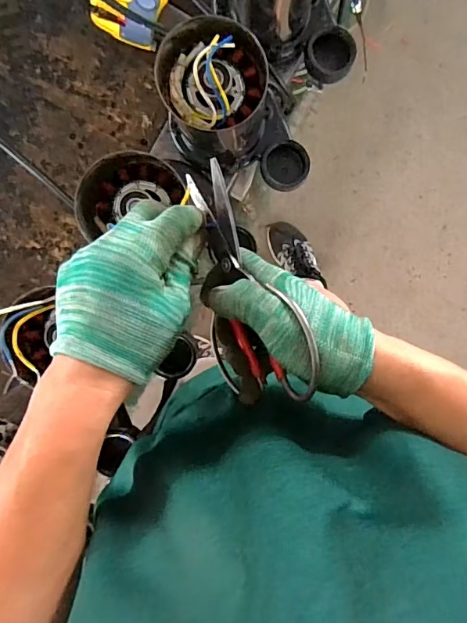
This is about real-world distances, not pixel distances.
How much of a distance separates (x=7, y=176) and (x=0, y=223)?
0.183 feet

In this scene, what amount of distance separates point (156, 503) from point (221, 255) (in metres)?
0.18

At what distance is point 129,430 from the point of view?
22.54 inches

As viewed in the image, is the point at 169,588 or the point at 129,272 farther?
the point at 129,272

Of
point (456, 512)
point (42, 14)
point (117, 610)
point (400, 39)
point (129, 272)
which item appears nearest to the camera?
point (456, 512)

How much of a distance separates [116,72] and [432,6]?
3.731ft

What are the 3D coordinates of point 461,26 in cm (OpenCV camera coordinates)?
(65.9, -82.6, 121.4)

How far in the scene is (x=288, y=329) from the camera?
300 millimetres

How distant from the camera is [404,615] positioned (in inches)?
7.37

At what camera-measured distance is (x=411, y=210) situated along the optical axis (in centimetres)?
131.4

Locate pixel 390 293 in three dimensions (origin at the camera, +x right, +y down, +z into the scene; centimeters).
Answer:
(47.9, -5.7, 135.8)

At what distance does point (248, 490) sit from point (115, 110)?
0.45m

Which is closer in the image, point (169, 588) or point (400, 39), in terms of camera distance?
point (169, 588)

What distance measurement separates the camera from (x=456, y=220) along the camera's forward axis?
130.6 cm

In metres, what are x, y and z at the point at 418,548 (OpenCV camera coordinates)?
(0.084, 0.107, 0.211)

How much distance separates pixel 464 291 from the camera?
133.8 centimetres

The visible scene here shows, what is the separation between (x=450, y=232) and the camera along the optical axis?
1.31m

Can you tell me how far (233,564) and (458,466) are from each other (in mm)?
141

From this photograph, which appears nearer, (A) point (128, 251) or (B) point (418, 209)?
(A) point (128, 251)

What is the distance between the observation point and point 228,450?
0.33 m

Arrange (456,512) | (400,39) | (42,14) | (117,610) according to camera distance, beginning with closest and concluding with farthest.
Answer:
(456,512) → (117,610) → (42,14) → (400,39)

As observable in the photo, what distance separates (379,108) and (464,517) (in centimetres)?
127.8

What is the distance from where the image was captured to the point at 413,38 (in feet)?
3.99
